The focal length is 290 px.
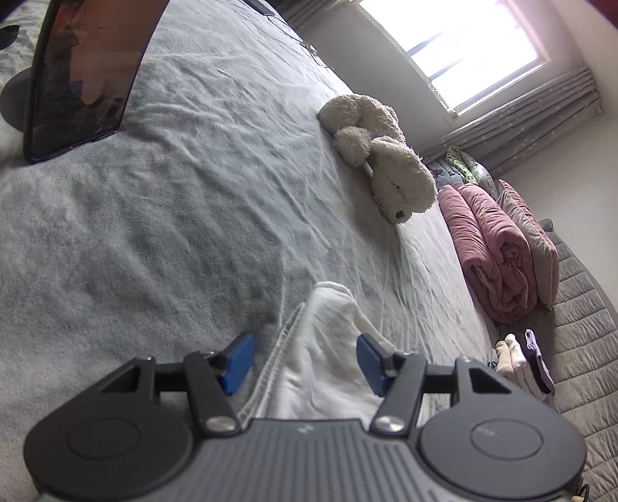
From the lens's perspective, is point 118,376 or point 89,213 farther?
point 89,213

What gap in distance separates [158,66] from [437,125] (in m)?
2.468

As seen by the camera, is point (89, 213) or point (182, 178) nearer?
point (89, 213)

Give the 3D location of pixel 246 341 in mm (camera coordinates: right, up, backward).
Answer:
(-26, -31, -125)

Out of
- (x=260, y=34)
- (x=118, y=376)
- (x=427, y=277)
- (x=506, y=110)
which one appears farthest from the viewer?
(x=506, y=110)

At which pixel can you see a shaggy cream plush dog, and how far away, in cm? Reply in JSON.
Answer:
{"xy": [382, 162], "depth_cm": 43.6}

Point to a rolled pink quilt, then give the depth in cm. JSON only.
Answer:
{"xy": [491, 247], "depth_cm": 95.8}

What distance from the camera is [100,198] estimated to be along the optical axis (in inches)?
4.48

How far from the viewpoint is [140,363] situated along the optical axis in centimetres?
8.6

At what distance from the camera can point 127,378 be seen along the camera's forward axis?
8.0 cm

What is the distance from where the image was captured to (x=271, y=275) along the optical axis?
0.184 meters

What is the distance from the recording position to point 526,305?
1014mm

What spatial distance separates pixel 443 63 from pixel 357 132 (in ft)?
7.790

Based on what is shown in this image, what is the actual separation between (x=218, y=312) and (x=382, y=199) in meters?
0.374

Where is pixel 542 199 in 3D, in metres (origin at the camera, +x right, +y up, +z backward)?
(1.773, 0.540, -1.563)

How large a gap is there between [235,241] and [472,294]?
1.029 metres

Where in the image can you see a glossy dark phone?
(80, 73)

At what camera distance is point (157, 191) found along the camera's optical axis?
5.62 inches

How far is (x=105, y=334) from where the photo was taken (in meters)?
0.094

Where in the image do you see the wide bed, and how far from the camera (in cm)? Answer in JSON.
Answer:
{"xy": [162, 216], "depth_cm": 13.9}

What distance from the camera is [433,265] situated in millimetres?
594
